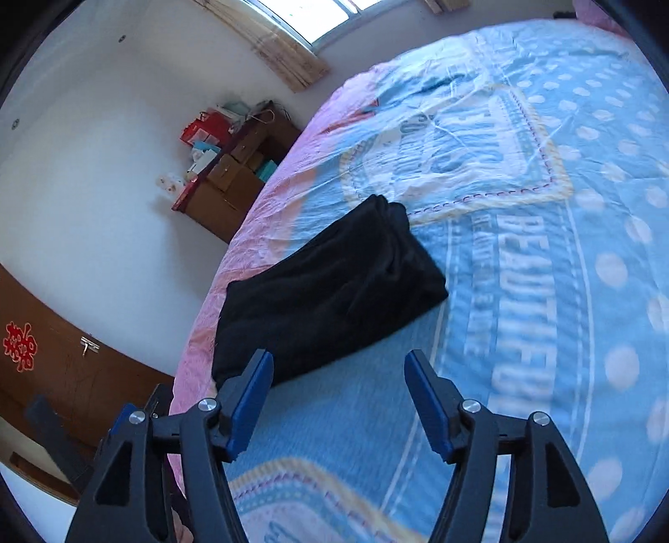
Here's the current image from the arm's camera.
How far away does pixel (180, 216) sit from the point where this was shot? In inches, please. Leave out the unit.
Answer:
69.8
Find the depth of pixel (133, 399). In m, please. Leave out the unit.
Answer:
1.218
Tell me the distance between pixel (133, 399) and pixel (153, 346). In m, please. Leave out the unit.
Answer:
0.448
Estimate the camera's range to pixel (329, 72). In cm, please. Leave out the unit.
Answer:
146.0
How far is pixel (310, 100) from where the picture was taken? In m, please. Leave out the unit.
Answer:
1.709
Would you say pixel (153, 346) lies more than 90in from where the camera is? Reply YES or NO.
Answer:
NO
